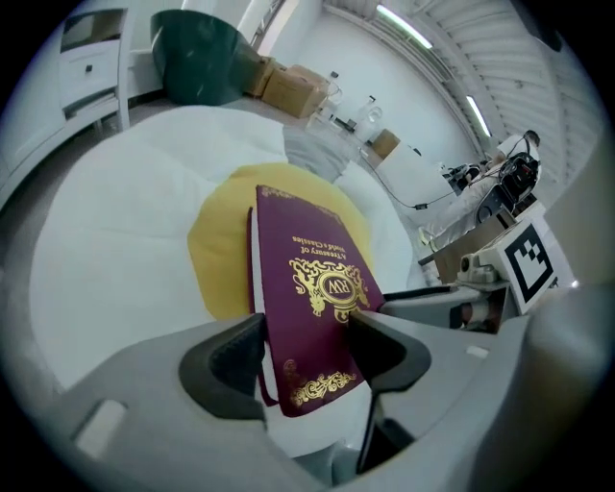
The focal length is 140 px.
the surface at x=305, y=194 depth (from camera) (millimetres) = 283
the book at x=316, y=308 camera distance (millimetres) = 96
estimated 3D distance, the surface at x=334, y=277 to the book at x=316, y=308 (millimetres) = 32
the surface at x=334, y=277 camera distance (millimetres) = 117
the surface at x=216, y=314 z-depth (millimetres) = 146
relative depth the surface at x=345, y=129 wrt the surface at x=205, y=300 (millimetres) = 2561
